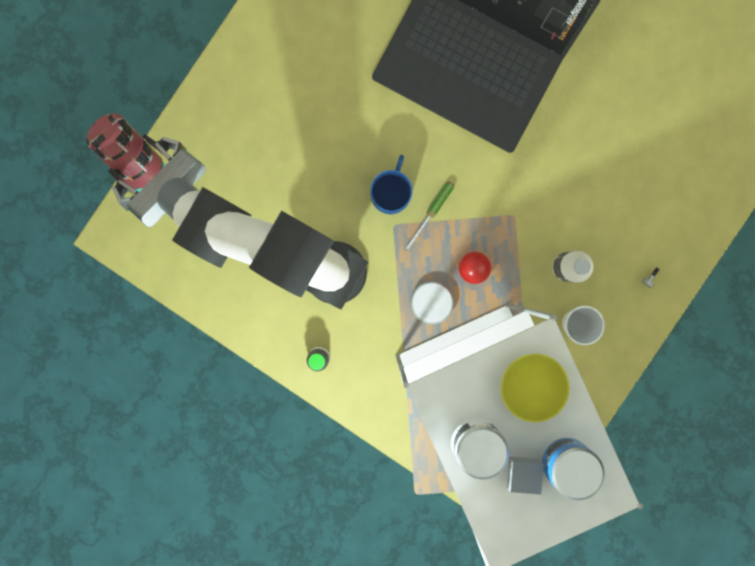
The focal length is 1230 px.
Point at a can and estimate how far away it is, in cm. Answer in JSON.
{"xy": [573, 468], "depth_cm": 171.8}
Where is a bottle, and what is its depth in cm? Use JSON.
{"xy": [318, 358], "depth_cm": 233.4}
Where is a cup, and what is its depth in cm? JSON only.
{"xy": [583, 325], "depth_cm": 246.6}
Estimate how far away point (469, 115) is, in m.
2.453
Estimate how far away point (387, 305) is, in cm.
246.8
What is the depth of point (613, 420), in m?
3.305
